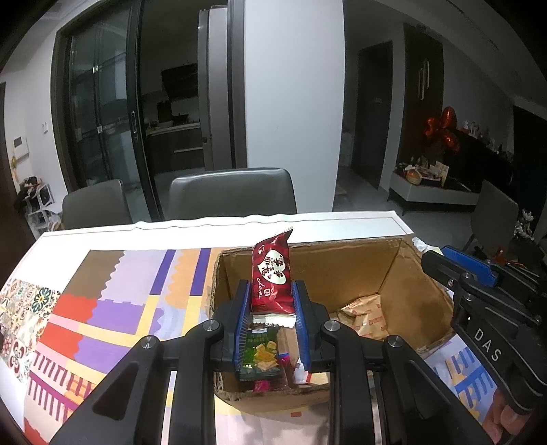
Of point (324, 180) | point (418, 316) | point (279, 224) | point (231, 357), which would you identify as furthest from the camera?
point (324, 180)

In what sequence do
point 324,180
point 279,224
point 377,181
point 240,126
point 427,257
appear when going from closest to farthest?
point 427,257 → point 279,224 → point 240,126 → point 324,180 → point 377,181

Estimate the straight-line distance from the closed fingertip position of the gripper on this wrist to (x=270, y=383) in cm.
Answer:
16.6

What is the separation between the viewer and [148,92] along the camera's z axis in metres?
2.404

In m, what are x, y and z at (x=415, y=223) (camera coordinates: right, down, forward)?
(1.575, -0.102, 1.903)

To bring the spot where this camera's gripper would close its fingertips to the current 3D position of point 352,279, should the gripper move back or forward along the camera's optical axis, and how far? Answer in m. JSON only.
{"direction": "forward", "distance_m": 0.137}

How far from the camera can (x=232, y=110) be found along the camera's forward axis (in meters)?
1.054

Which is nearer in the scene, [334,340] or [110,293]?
[334,340]

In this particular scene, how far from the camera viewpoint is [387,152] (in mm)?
2244

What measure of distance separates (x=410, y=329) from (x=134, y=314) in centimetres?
44.6

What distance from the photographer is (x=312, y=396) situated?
0.416ft

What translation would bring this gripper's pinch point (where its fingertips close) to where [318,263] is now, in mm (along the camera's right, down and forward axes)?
(56, 2, 111)

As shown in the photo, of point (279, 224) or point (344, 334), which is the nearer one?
point (344, 334)

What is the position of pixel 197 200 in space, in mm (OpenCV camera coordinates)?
(-212, -94, 580)

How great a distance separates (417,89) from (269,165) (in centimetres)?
203.8

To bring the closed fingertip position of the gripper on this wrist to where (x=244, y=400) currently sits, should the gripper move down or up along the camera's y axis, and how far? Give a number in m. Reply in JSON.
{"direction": "down", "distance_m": 0.080}

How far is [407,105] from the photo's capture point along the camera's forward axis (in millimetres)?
1654

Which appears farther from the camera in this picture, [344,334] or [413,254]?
[413,254]

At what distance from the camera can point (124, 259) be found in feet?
1.396

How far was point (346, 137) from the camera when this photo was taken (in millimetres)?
3067

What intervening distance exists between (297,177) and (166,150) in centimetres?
254.6

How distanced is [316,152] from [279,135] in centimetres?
25.8

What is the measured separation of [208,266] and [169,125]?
3.401 meters

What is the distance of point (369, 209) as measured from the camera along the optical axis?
2135 millimetres

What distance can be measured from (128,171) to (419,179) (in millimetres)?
2700

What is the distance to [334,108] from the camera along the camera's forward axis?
1082 millimetres

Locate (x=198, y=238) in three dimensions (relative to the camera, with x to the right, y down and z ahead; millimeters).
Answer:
(-180, 13, 502)
